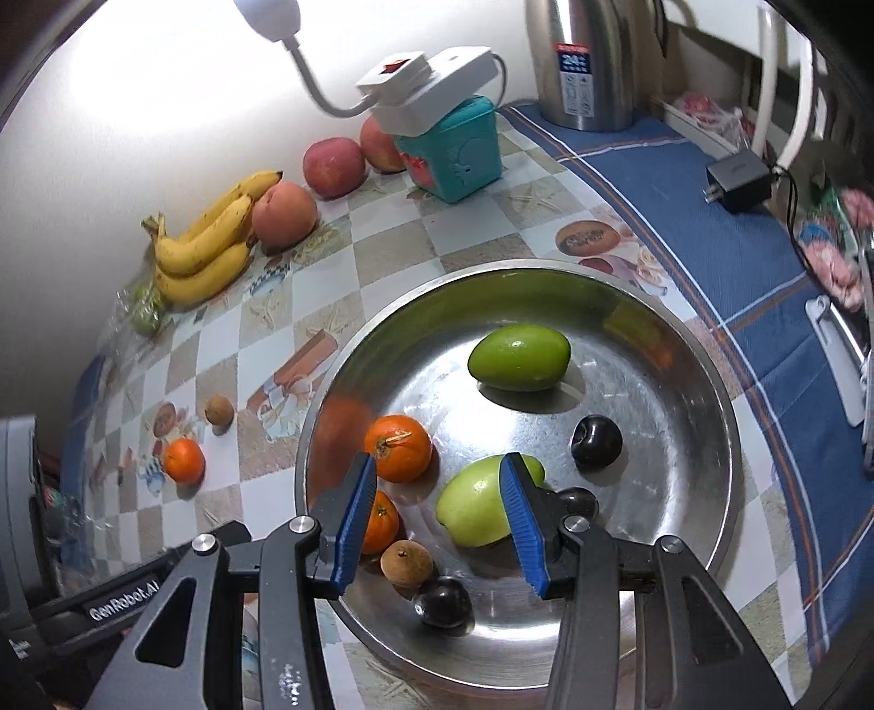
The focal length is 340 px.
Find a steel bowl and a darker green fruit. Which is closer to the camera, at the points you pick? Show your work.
Steel bowl: pixel (710, 414), depth ≈ 12.7 cm
Darker green fruit: pixel (519, 358), depth ≈ 16.4 cm
Compare the depths: 12.7 < 16.4
Closer: steel bowl
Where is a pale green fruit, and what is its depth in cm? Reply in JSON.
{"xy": [475, 508], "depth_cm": 13.6}
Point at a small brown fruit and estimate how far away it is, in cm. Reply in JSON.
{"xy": [407, 562], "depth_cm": 14.6}
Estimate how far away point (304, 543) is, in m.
0.072
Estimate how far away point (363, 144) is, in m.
0.301
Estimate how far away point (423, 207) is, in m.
0.283
